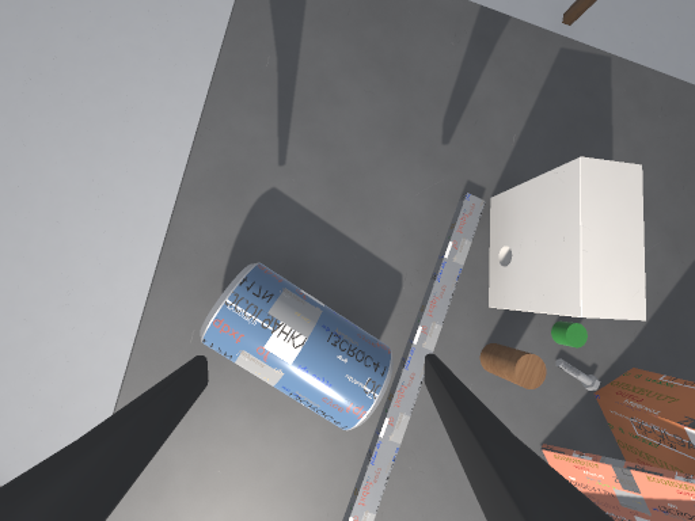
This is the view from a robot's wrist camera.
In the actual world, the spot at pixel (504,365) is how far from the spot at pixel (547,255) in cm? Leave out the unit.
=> 9.2
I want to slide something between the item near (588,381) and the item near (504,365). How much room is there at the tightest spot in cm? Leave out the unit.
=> 4.6
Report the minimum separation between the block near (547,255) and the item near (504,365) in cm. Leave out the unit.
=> 3.2
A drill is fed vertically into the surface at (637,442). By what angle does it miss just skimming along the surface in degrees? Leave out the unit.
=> 0
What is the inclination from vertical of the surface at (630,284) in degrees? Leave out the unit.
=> 90
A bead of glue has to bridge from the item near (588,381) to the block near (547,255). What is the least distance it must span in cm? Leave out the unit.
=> 4.8
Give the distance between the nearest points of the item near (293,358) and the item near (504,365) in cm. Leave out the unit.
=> 9.3
